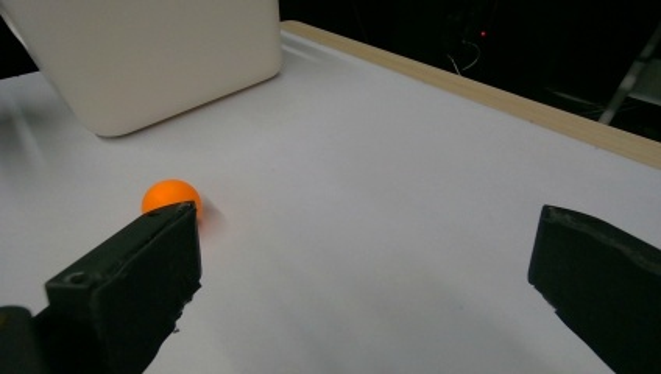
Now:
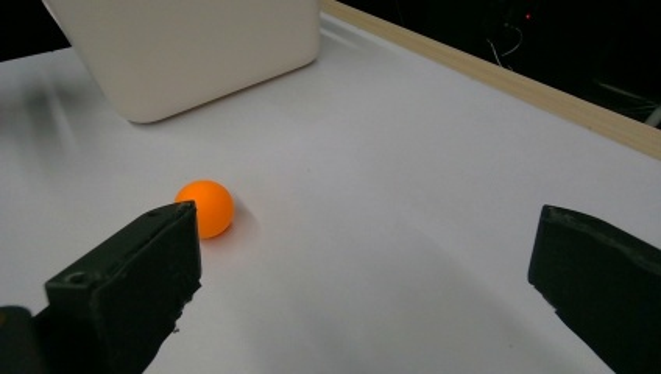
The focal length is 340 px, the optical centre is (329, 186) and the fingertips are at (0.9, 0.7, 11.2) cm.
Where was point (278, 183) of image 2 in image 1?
[245, 183]
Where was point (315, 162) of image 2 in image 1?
[281, 164]
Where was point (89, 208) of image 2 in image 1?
[59, 216]
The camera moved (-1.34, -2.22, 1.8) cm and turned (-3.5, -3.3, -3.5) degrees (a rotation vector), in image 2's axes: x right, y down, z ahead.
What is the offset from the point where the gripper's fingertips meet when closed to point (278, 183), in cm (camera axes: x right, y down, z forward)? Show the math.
Same point in image 1: (245, 183)
Lens distortion: small
With the camera's turn undone = (245, 183) rotated by (3.5, 3.3, 3.5) degrees = (266, 158)
Disparity in y = 158 - 183 = -25 px
Pixels from centre = 158 - 186 = -28 px
Depth = (focal length * move down - pixels from centre * move ahead) / disparity = (340 * (-2.22) - (-28) * 1.8) / (-25) = (-754.8 - (-50.4)) / (-25) = -704.4 / (-25) = 28.2 cm
Right of the camera = (x - centre x) * depth / focal length = (278 - 329) * 28.2 / 340 = -4.2 cm
Down from the camera = (y - centre y) * depth / focal length = (183 - 186) * 28.2 / 340 = -0.2 cm
Offset = (right, down, depth) - fingertips = (-4.2, -0.2, 28.2) - (0.9, 0.7, 11.2) = (-5.1, -0.9, 17.0) cm
Between the fingers? no
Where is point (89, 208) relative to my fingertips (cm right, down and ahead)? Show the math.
Same point in image 1: (59, 216)
Lens distortion: small
With the camera's turn undone = (59, 216) rotated by (3.5, 3.3, 3.5) degrees = (89, 179)
Disparity in y = 179 - 208 = -29 px
Pixels from centre = 179 - 186 = -7 px
Depth = (focal length * move down - pixels from centre * move ahead) / disparity = (340 * (-2.22) - (-7) * 1.8) / (-29) = (-754.8 - (-12.6)) / (-29) = -742.2 / (-29) = 25.6 cm
Right of the camera ~ -18.3 cm
Down from the camera ~ 1.6 cm
Offset = (right, down, depth) - fingertips = (-18.3, 1.6, 25.6) - (0.9, 0.7, 11.2) = (-19.2, 0.9, 14.4) cm
Between the fingers? no
